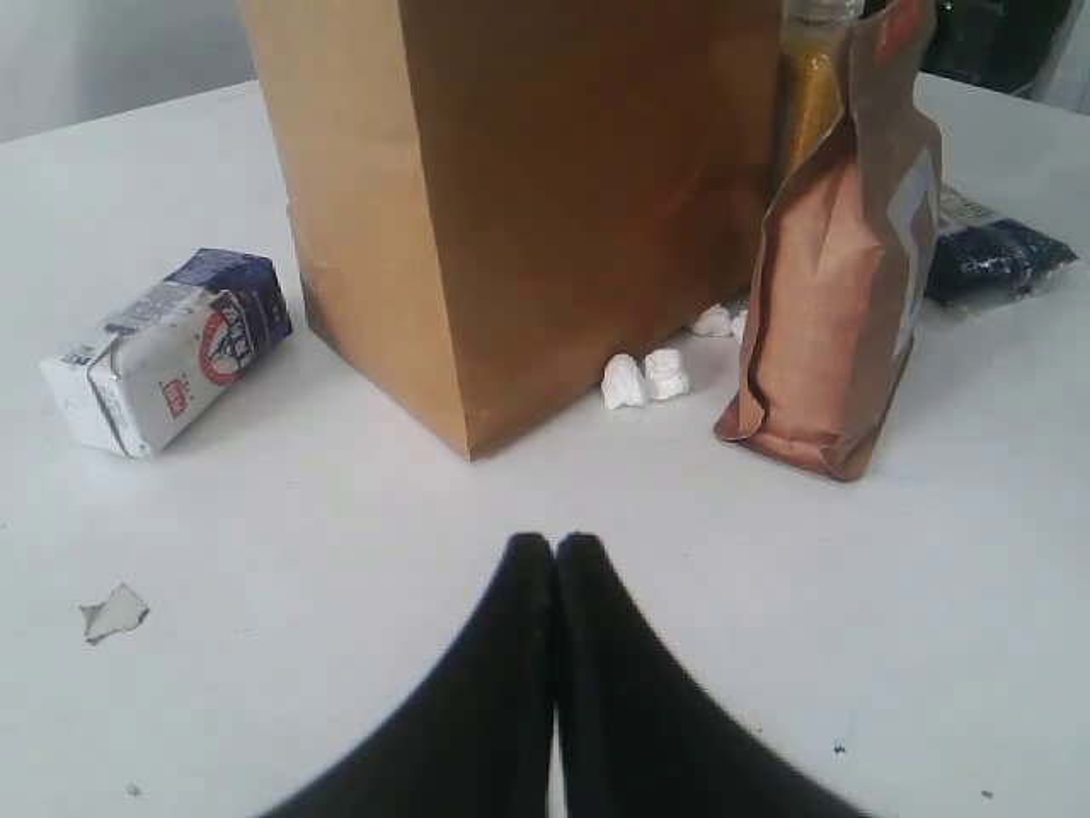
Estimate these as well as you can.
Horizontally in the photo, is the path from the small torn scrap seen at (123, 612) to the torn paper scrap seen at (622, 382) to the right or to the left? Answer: Right
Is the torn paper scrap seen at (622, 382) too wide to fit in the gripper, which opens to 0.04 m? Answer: No
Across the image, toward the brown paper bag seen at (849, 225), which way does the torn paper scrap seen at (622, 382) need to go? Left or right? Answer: Right
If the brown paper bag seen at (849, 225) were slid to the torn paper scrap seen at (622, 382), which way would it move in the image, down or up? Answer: Down
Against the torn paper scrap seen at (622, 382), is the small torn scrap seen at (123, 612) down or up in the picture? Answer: Down
